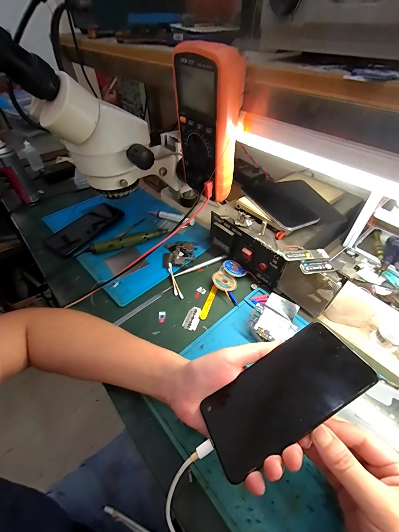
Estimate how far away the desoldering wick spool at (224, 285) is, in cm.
42.2
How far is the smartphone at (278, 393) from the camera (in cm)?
22.9
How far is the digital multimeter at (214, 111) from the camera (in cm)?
31.8
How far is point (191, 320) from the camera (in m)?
0.379
